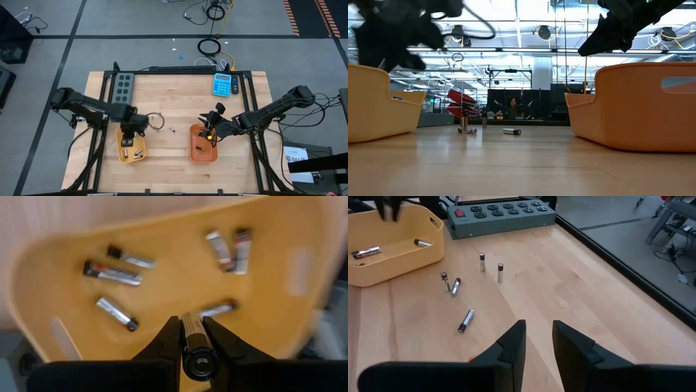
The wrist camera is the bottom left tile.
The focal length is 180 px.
Along the camera's viewing axis, how much farther is the spot at (332, 358) than the spot at (13, 213)? 13.3 centimeters
What's the 3D distance the battery at (191, 339) to the spot at (133, 333)? 14.4 centimeters
Is the camera more than 3.8 centimeters away from the spot at (179, 339)? yes
How much distance lies between the spot at (13, 213) and the spot at (97, 317), point to point? 10.8 centimeters
So which is further, the battery at (191, 339) or the spot at (108, 288)? the spot at (108, 288)
